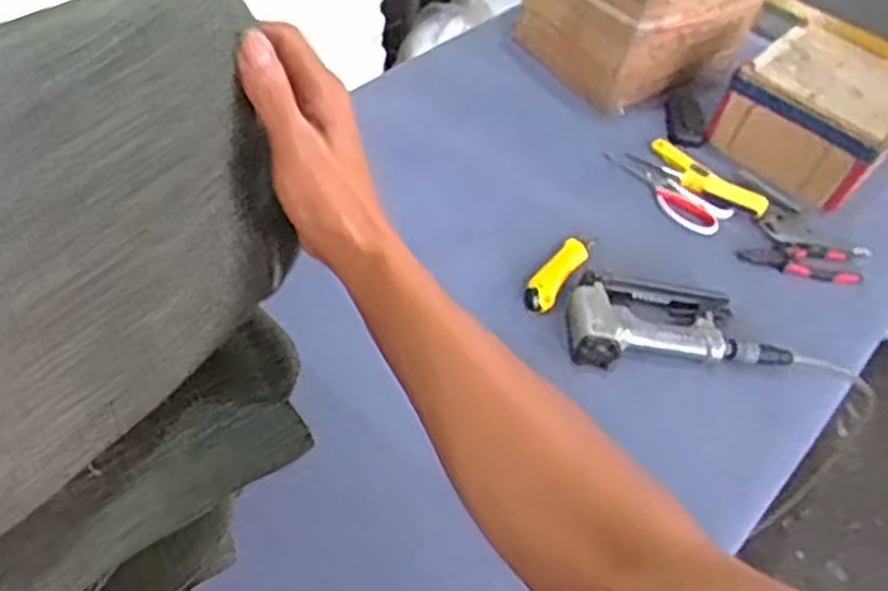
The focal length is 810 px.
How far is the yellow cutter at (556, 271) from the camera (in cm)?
101.2
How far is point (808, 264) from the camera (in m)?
1.060
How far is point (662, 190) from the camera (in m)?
1.140
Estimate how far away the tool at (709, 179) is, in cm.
115.5
